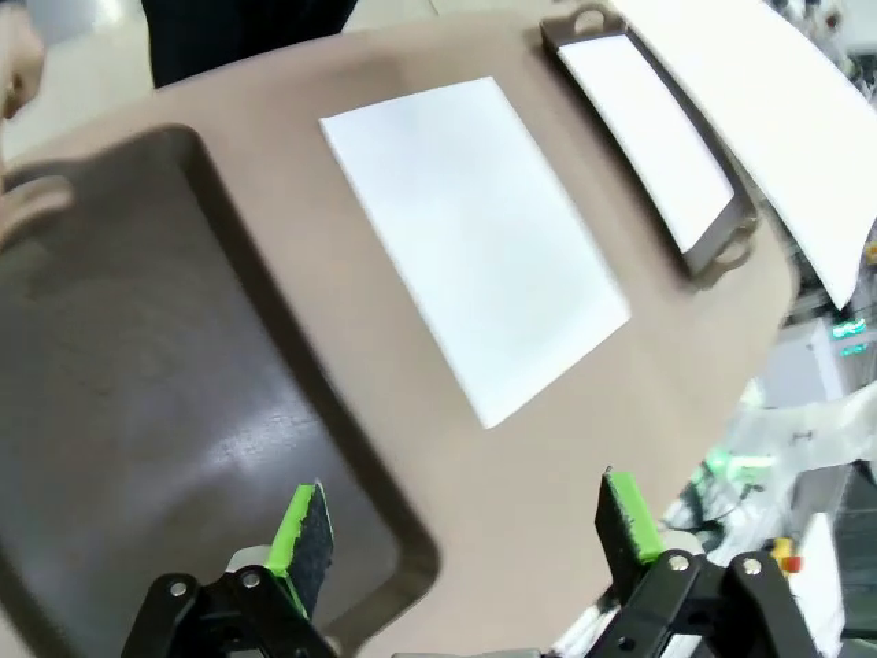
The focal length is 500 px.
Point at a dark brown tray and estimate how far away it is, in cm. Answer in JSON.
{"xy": [169, 405], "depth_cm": 29.0}
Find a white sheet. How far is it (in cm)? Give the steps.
Pixel: (495, 254)
Edges: (407, 96), (560, 374)
Size in pixels = sqrt((560 - 407)**2 + (374 - 96)**2) = 317 px
Physical size ~ 29.7 cm
Distance = focal length * physical size / size in pixels = 500 * 29.7 / 317 = 46.8 cm
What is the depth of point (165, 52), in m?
0.548
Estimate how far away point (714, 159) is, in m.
0.664
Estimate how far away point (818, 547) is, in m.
0.841
